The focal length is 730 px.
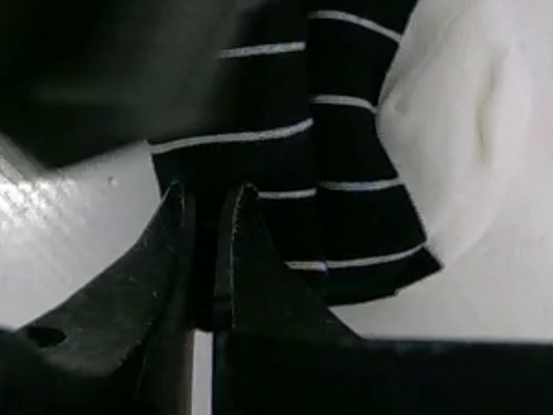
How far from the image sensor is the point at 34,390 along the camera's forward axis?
40 millimetres

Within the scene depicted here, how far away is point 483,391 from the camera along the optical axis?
34mm

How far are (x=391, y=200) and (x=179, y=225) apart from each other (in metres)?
0.062

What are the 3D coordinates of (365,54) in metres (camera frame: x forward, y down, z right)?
(0.163, -0.035, 0.020)

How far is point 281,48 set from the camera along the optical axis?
0.148 metres

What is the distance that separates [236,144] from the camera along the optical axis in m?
0.149

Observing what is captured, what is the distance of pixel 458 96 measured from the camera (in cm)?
16.9

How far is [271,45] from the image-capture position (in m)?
0.148

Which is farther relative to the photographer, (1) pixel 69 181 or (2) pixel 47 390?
(1) pixel 69 181

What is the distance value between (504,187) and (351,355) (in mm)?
150

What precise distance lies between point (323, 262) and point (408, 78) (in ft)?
0.155

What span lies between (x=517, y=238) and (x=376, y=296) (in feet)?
0.125

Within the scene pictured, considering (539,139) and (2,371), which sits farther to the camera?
(539,139)

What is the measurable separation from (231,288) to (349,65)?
83 mm

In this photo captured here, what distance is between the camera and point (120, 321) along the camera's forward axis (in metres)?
0.081

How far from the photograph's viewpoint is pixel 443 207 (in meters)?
0.171

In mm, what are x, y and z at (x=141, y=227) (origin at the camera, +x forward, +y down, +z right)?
(172, 5, -32)

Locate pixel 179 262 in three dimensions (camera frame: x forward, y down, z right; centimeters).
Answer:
(10.3, 0.8, -1.4)

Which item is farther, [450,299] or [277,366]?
[450,299]

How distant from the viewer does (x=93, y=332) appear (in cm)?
7.7

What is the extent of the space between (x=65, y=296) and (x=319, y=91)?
0.077 meters
